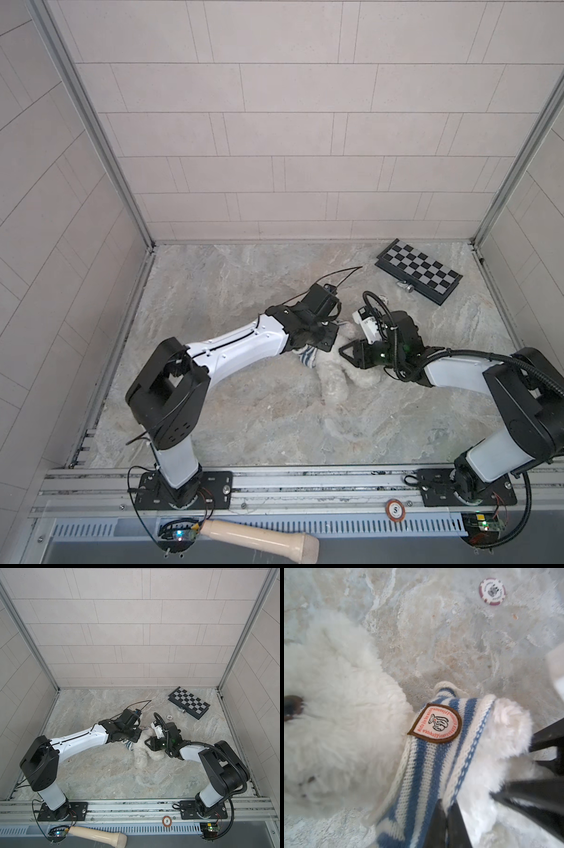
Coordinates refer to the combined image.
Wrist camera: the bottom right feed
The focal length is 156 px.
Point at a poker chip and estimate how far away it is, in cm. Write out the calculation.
Pixel: (492, 591)
Edges: (479, 593), (505, 590)
Size in the image = √((505 − 479)² + (593 − 590)²) = 26 px
Physical size ≈ 4.2 cm
Distance = focal length × physical size ÷ size in the image = 156 × 4.2 ÷ 26 = 25.2 cm
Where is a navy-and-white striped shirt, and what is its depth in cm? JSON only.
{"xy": [431, 762], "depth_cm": 10.9}
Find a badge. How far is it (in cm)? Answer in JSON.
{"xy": [435, 723], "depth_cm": 11.8}
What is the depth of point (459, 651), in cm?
21.9
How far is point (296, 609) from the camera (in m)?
0.198
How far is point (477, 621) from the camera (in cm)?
22.8
